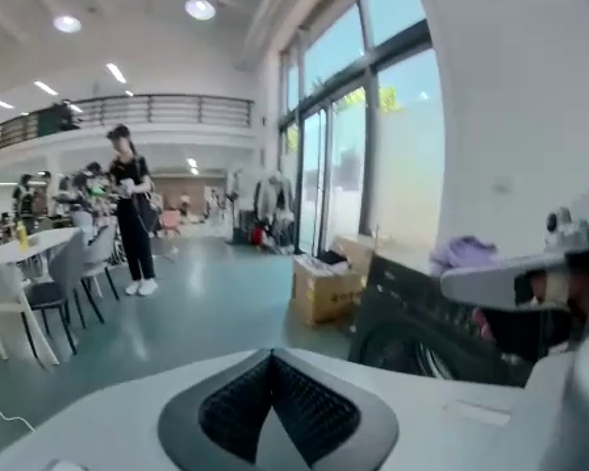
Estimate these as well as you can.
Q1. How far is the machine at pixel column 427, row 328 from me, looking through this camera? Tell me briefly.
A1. Approximately 0.45 meters.

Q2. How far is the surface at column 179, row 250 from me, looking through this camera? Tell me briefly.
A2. Approximately 3.38 meters.

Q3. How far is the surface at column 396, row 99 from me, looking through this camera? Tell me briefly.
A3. Approximately 1.67 meters.

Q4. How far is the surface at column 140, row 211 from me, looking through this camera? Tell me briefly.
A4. Approximately 1.61 meters.

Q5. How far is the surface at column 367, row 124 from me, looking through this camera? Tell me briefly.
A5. Approximately 1.96 meters.

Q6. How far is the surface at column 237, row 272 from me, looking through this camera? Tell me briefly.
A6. Approximately 2.59 meters.

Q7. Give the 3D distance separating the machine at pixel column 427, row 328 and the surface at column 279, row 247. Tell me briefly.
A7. Around 3.23 meters.

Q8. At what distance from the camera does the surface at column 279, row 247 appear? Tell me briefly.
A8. About 3.62 meters from the camera.

